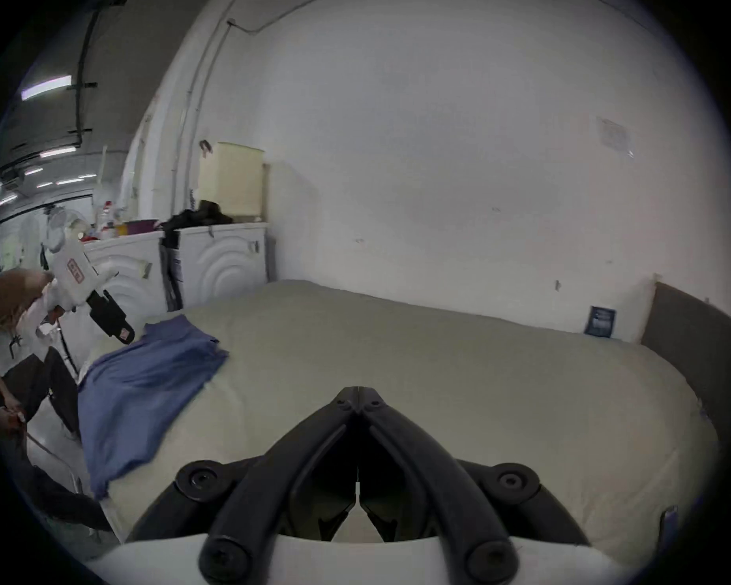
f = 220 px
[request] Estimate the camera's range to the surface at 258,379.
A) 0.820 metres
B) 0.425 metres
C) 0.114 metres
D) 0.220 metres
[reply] B
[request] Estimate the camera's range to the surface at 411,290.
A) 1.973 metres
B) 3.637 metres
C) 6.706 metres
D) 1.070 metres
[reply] D
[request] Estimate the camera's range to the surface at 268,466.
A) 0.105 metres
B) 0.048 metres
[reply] B
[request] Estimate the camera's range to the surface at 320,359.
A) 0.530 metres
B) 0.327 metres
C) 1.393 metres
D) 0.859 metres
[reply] A
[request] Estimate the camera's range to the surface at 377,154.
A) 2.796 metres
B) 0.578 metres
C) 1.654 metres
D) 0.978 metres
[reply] D
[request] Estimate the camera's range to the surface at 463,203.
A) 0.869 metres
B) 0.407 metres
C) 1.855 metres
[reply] A
